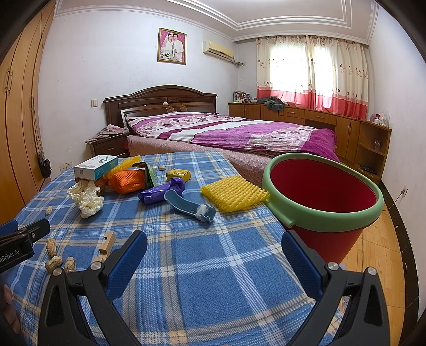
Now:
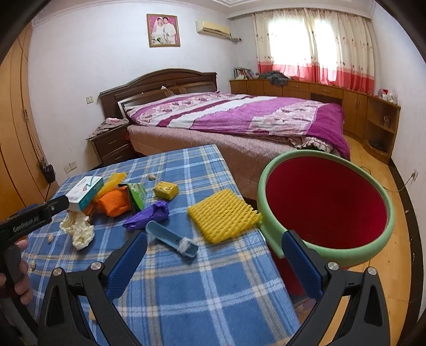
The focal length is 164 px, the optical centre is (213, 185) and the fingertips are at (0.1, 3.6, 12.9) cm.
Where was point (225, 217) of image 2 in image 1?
[238, 192]
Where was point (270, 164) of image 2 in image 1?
[273, 159]
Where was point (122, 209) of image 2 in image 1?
[135, 186]
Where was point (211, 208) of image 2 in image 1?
[224, 186]
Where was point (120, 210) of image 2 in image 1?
[133, 186]
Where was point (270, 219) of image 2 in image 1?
[277, 196]
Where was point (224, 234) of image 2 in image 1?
[238, 203]
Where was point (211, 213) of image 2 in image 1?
[224, 189]
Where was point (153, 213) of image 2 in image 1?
[170, 187]
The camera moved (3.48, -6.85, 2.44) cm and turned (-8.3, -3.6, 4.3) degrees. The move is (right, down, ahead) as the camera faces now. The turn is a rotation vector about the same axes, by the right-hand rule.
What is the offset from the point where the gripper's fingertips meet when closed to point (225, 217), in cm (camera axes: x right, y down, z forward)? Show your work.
In image 1: (238, 192)
Lens distortion: small
With the camera's turn undone = (238, 192) rotated by (8.3, 3.6, -4.3) degrees = (248, 166)
Parallax in y = 166 − 217 = -51 px
Pixels from centre = 166 − 185 = -19 px
Depth = (focal length × move down − pixels from centre × move ahead) ÷ parallax = (164 × (-6.85) − (-19) × 2.44) ÷ (-51) = (-1123.4 − (-46.36)) ÷ (-51) = -1077.04 ÷ (-51) = 21.1 cm
Right of the camera = (x − centre x) × depth ÷ focal length = (225 − 213) × 21.1 ÷ 164 = 1.5 cm
Down from the camera = (y − centre y) × depth ÷ focal length = (217 − 185) × 21.1 ÷ 164 = 4.1 cm
Offset = (right, down, depth) − fingertips = (1.5, 4.1, 21.1) − (0.1, 3.6, 12.9) = (1.4, 0.5, 8.2) cm
Is that point where the fingertips would close? no
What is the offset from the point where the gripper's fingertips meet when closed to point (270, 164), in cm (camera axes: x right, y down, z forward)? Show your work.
In image 1: (273, 159)
Lens distortion: small
With the camera's turn undone = (273, 159) rotated by (8.3, 3.6, -4.3) degrees = (284, 128)
Parallax in y = 128 − 164 = -36 px
Pixels from centre = 128 − 185 = -57 px
Depth = (focal length × move down − pixels from centre × move ahead) ÷ parallax = (164 × (-6.85) − (-57) × 2.44) ÷ (-36) = (-1123.4 − (-139.08)) ÷ (-36) = -984.32 ÷ (-36) = 27.3 cm
Right of the camera ≈ 9.9 cm
Down from the camera ≈ -3.7 cm
Offset = (right, down, depth) − fingertips = (9.9, -3.7, 27.3) − (0.1, 3.6, 12.9) = (9.8, -7.3, 14.4) cm
Is that point where the fingertips would close? no
